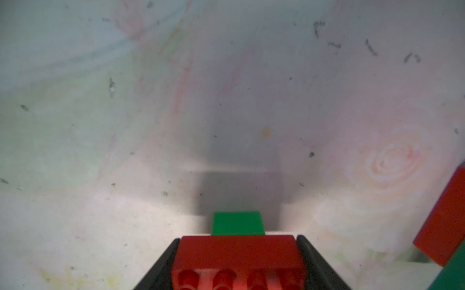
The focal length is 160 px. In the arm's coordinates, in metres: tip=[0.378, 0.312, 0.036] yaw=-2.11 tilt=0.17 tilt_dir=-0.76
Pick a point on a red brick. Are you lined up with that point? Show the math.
Red brick: at (236, 248)
Where the gripper would land: (235, 243)
Gap right in the image ≈ -0.001 m
Gap up in the image ≈ 0.009 m (measured parallel to the ground, though from here the point appears below the landing spot)
Image right, in the arm's axes = (cos(yaw), sin(yaw)) = (cos(-2.11), sin(-2.11)) = (-0.513, -0.858)
Image up, in the arm's axes = (-sin(yaw), cos(yaw)) = (0.858, -0.513)
Move = gap right × image right + gap up × image up = -0.001 × (-0.513, -0.858) + 0.009 × (0.858, -0.513) = (0.008, -0.004) m
New position = tip + move = (0.378, 0.312) + (0.008, -0.004) = (0.386, 0.308) m
Distance to move = √(0.008² + (-0.004)²) = 0.009 m
Lined up (within 0.02 m)? 0.009 < 0.02, so yes
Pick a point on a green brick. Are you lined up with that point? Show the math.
Green brick: at (237, 223)
Where the gripper would land: (235, 243)
Gap right in the image ≈ 0.002 m
Gap up in the image ≈ 0.003 m
Image right, in the arm's axes = (cos(yaw), sin(yaw)) = (cos(-2.11), sin(-2.11)) = (-0.513, -0.858)
Image up, in the arm's axes = (-sin(yaw), cos(yaw)) = (0.858, -0.513)
Move = gap right × image right + gap up × image up = 0.002 × (-0.513, -0.858) + 0.003 × (0.858, -0.513) = (0.002, -0.003) m
New position = tip + move = (0.378, 0.312) + (0.002, -0.003) = (0.380, 0.309) m
Distance to move = √(0.002² + (-0.003)²) = 0.004 m
Lined up (within 0.02 m)? 0.004 < 0.02, so yes
